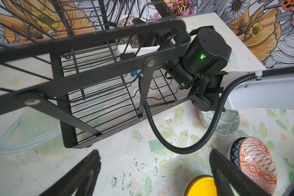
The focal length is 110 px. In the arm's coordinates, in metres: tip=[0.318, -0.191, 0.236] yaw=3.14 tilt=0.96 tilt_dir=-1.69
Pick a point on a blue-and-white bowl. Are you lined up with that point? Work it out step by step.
Blue-and-white bowl: at (232, 155)
Going straight down, the gripper lands at: (140, 156)
Offset right in the picture ≈ 0.221 m
Offset up in the picture ≈ -0.001 m
Picture right, in the arm's axes = (cos(yaw), sin(yaw)) = (cos(3.14), sin(3.14)) = (-1.000, 0.002)
Picture up, in the arm's axes = (-sin(yaw), cos(yaw)) = (-0.002, -1.000)
Move = offset right × picture right + offset up × picture up = 0.221 × (-1.000, 0.002) + (-0.001) × (-0.002, -1.000) = (-0.221, 0.001) m
Goal = tip + move = (0.318, -0.191) + (-0.221, 0.001) = (0.097, -0.190) m
Distance to move = √((-0.221)² + 0.001²) = 0.221 m
Lined up (within 0.02 m)? 0.221 ≥ 0.02, so no
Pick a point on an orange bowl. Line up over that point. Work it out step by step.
Orange bowl: at (257, 164)
Going straight down, the gripper lands at: (140, 156)
Offset right in the picture ≈ 0.311 m
Offset up in the picture ≈ -0.022 m
Picture right, in the arm's axes = (cos(yaw), sin(yaw)) = (cos(3.14), sin(3.14)) = (-1.000, 0.002)
Picture up, in the arm's axes = (-sin(yaw), cos(yaw)) = (-0.002, -1.000)
Move = offset right × picture right + offset up × picture up = 0.311 × (-1.000, 0.002) + (-0.022) × (-0.002, -1.000) = (-0.311, 0.023) m
Goal = tip + move = (0.318, -0.191) + (-0.311, 0.023) = (0.007, -0.168) m
Distance to move = √((-0.311)² + 0.023²) = 0.312 m
Already lined up (within 0.02 m)? 0.312 ≥ 0.02, so no
